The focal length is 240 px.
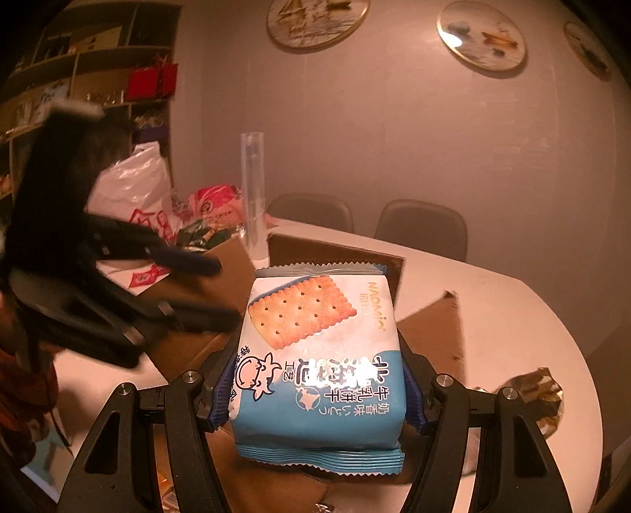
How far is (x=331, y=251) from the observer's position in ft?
0.704

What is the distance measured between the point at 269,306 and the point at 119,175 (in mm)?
600

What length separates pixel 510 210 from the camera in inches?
30.13

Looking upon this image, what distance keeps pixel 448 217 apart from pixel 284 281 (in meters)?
0.982

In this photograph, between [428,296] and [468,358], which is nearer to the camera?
[468,358]

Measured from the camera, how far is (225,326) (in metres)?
0.144

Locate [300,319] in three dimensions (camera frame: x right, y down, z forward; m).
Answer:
(-0.006, 0.021, 0.100)

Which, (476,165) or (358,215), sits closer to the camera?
(476,165)

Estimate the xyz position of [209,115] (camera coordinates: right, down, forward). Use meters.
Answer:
(-0.730, -1.057, 1.317)

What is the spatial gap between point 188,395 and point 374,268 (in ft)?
0.336

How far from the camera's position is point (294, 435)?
0.244 feet

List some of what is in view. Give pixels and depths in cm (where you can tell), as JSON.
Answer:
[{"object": "gold wrapper", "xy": [540, 399]}, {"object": "cracker pack", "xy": [322, 355], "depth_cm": 8.9}]

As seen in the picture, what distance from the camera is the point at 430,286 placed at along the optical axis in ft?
1.630

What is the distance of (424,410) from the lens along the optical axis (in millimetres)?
63

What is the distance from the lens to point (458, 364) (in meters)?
0.117

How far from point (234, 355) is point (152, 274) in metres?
0.552

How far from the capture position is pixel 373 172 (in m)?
1.031

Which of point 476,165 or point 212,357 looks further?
point 476,165
